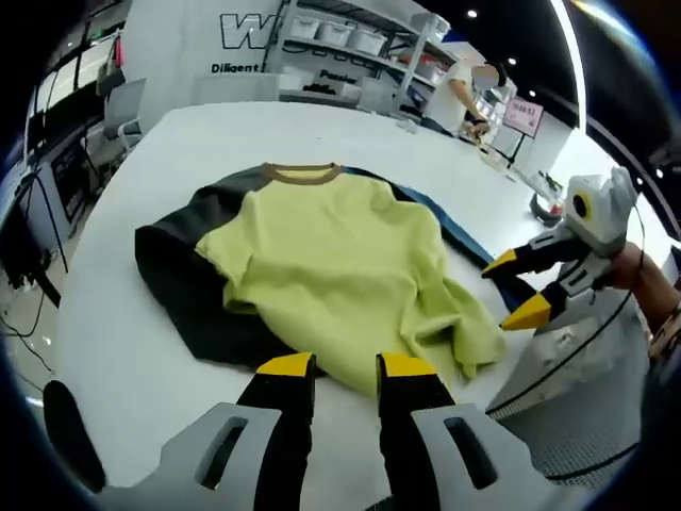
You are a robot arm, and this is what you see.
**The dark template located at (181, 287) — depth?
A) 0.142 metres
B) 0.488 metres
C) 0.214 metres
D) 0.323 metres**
A

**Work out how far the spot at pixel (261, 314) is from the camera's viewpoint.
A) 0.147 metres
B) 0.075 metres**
A

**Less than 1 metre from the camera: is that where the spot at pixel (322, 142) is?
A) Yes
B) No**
A

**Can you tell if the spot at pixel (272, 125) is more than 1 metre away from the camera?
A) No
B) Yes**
A

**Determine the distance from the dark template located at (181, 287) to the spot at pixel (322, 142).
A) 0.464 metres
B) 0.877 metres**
A

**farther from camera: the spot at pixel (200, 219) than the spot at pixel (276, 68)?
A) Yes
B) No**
B

